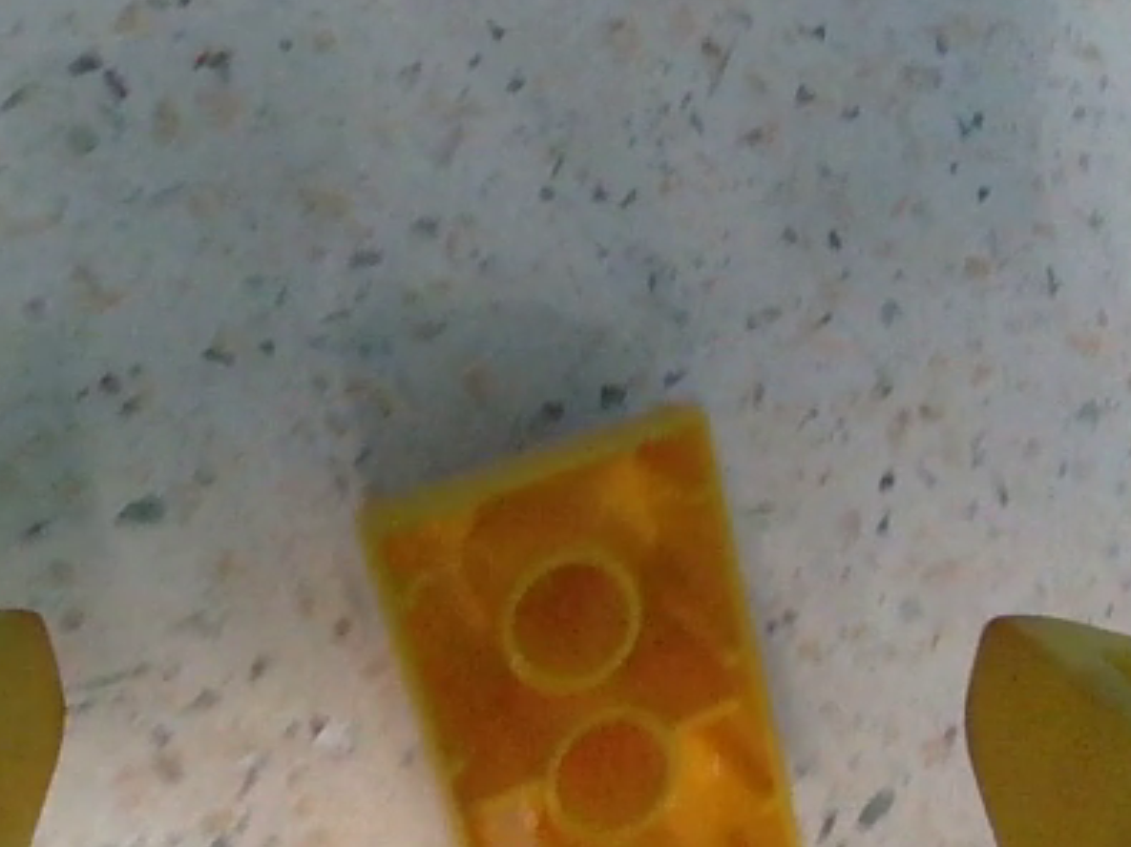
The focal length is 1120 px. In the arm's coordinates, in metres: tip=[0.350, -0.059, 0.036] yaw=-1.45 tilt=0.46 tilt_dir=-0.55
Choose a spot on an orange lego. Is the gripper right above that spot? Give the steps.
Orange lego: at (559, 585)
Spot straight below the gripper: (480, 633)
Offset right in the picture ≈ 0.007 m
Offset up in the picture ≈ 0.003 m
Picture right, in the arm's axes = (cos(yaw), sin(yaw)) = (cos(-1.45), sin(-1.45)) = (0.121, -0.993)
Picture up, in the arm's axes = (-sin(yaw), cos(yaw)) = (0.993, 0.121)
Move = offset right * picture right + offset up * picture up = 0.007 * (0.121, -0.993) + 0.003 * (0.993, 0.121) = (0.004, -0.007) m
Goal = tip + move = (0.350, -0.059) + (0.004, -0.007) = (0.354, -0.066) m
Length of the move = sqrt(0.004^2 + (-0.007)^2) = 0.008 m
Lined up (within 0.02 m)? 0.008 < 0.02, so yes
